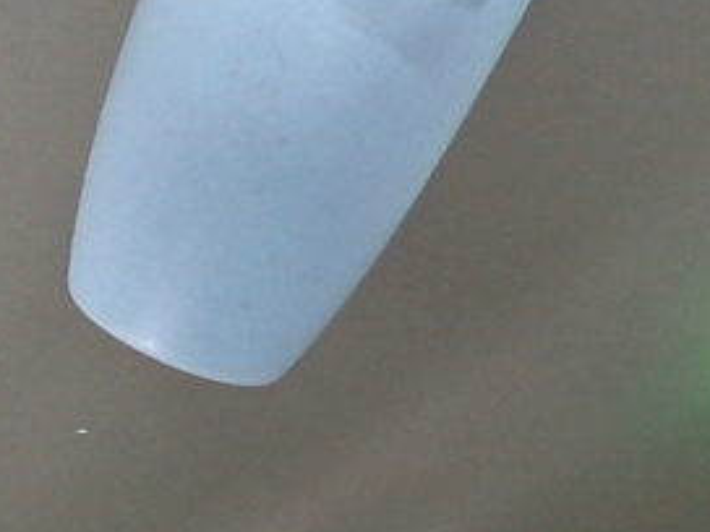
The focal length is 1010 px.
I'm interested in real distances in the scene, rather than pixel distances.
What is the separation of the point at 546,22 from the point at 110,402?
15.35 inches

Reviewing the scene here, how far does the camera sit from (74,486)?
0.76 meters

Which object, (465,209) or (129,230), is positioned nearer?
(129,230)

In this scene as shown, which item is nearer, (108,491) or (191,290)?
(191,290)

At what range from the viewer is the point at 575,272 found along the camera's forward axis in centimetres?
65.6

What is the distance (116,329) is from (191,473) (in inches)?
22.57

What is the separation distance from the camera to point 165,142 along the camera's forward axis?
0.20 m

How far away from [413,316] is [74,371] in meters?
0.23

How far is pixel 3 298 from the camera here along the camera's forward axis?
639 mm

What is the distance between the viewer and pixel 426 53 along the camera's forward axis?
0.20 meters

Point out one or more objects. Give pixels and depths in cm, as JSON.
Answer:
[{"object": "cup", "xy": [280, 123], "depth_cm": 19.3}]

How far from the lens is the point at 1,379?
0.68 m

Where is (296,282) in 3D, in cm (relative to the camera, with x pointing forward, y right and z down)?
(20.7, -1.2, 0.3)

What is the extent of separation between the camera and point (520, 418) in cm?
74.5

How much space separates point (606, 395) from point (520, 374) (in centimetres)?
7.1

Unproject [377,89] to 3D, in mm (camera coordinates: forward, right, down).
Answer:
(195, 4, -34)

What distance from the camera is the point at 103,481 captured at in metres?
0.76
